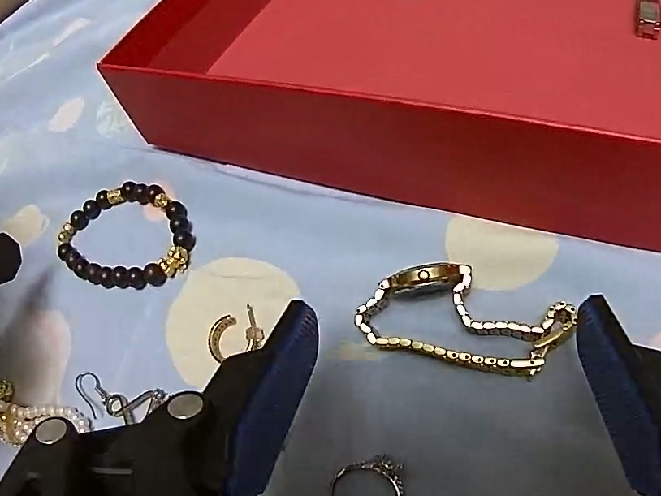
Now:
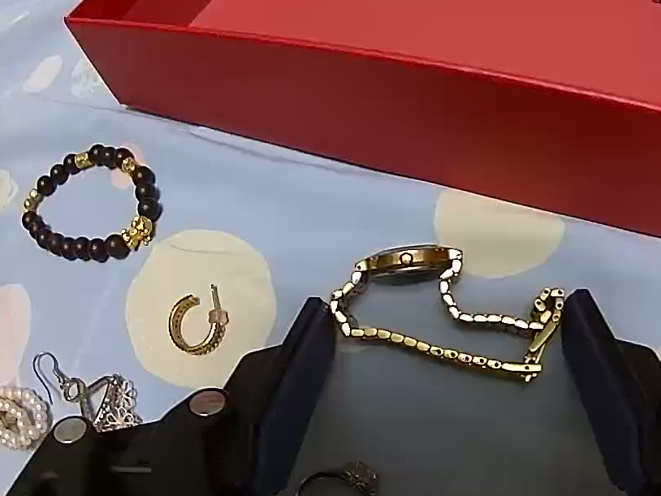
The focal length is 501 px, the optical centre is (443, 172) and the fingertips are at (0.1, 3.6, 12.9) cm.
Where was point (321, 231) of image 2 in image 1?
[344, 255]
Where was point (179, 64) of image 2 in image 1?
[203, 108]
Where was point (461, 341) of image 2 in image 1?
[473, 345]
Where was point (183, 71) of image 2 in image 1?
[207, 114]
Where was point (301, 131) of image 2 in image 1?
[319, 167]
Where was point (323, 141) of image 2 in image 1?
[339, 175]
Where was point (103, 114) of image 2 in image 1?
[131, 153]
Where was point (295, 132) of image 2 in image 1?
[313, 168]
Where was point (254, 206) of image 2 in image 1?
[282, 235]
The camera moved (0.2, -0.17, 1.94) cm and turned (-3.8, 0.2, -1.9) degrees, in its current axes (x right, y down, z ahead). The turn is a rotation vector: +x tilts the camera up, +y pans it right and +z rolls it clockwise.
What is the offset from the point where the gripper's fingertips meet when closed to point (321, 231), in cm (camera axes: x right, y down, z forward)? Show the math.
Same point in image 1: (344, 255)
Lens distortion: small
Without the rotation = (344, 255) rotated by (3.8, -0.2, 1.9) degrees = (341, 218)
Parallax in x = 341 − 321 = 20 px
Pixels from centre = 341 − 443 = -102 px
Depth = (focal length × move right − pixels from centre × move ahead) ÷ parallax = (501 × 0.2 − (-102) × 1.94) ÷ 20 = (100.2 − (-197.88)) ÷ 20 = 298.08 ÷ 20 = 14.9 cm
Right of the camera = (x − centre x) × depth ÷ focal length = (321 − 443) × 14.9 ÷ 501 = -3.6 cm
Down from the camera = (y − centre y) × depth ÷ focal length = (231 − 172) × 14.9 ÷ 501 = 1.8 cm
Offset = (right, down, depth) − fingertips = (-3.6, 1.8, 14.9) − (0.1, 3.6, 12.9) = (-3.7, -1.8, 2.0) cm
Between the fingers? no
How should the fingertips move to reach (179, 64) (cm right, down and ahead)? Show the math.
Same point in image 1: (203, 108)
Lens distortion: too large to triangulate
Depth by eye ≈ 13.7 cm
Right of the camera ≈ -8.2 cm
Down from the camera ≈ -3.3 cm
Offset = (right, down, depth) − fingertips = (-8.2, -3.3, 13.7) − (0.1, 3.6, 12.9) = (-8.3, -6.9, 0.8) cm
Between the fingers? no
